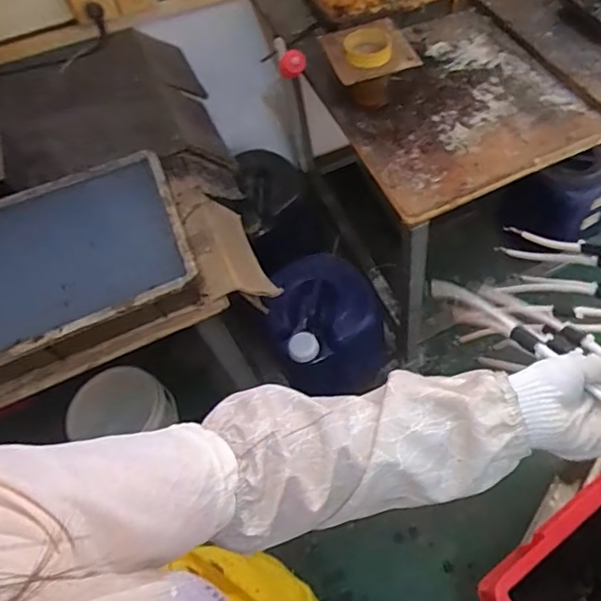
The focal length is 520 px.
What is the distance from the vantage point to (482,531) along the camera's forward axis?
1259 mm

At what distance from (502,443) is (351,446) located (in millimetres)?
117

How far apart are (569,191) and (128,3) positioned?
4.002ft

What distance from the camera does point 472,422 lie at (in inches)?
15.67

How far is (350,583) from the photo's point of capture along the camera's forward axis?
1298 millimetres

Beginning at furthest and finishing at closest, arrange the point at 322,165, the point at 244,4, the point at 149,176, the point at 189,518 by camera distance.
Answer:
the point at 322,165
the point at 244,4
the point at 149,176
the point at 189,518

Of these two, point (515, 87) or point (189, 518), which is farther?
point (515, 87)

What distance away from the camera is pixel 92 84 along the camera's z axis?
121.3cm

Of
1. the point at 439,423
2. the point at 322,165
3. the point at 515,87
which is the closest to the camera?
the point at 439,423

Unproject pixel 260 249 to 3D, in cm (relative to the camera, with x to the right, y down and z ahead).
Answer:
(-12.9, -18.8, 185.3)

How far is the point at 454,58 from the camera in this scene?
1065mm

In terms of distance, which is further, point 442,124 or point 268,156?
point 268,156

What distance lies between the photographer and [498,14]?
106.8 centimetres

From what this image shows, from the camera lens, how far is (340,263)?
1.365 m

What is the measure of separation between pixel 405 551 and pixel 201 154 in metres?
1.025

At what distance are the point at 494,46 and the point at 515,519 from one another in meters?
1.100

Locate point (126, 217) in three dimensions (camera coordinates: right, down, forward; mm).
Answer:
(-267, -136, 866)

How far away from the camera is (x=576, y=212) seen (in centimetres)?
139.8

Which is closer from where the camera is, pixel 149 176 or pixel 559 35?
pixel 149 176

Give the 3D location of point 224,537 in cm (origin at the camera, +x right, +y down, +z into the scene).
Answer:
(-4.7, 15.7, 38.6)

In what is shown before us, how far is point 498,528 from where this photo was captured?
1.245 metres

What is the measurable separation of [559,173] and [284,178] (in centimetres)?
78.9

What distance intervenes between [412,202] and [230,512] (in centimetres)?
63.6
